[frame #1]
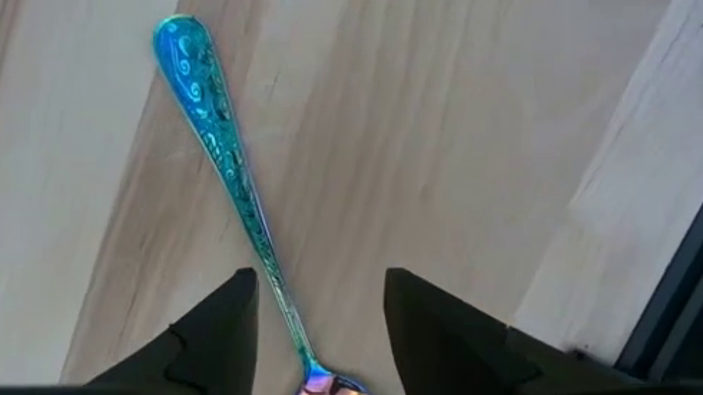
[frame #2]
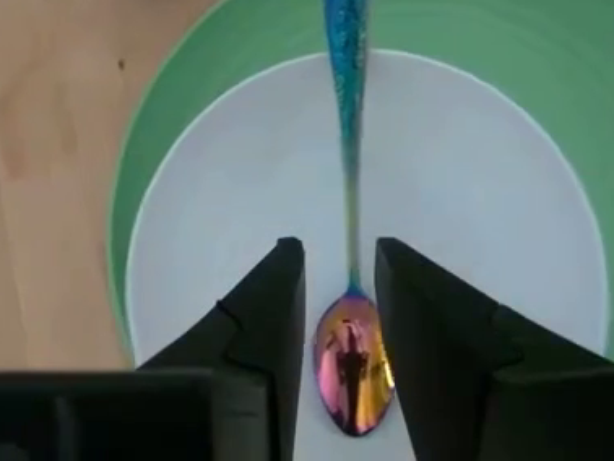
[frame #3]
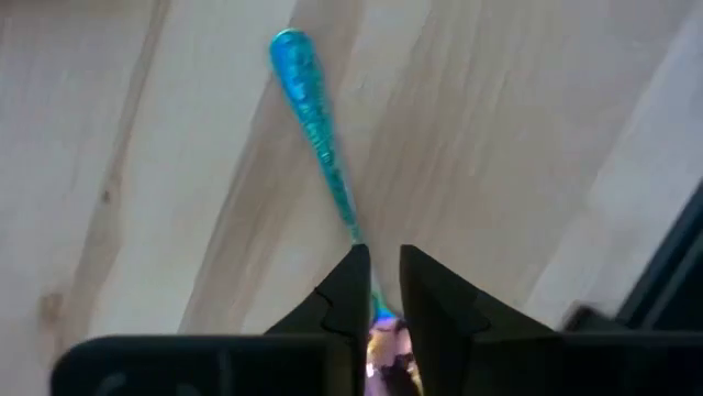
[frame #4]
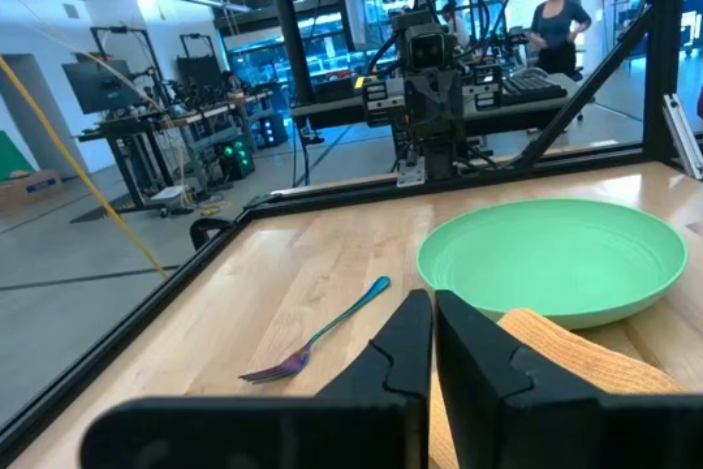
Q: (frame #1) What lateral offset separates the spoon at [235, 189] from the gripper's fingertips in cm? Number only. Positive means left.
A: 2.5
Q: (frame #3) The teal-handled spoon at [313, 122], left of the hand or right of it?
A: left
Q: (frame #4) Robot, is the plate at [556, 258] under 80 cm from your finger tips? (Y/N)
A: Y
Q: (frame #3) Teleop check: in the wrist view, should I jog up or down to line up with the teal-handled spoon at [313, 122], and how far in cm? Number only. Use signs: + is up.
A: 3.7
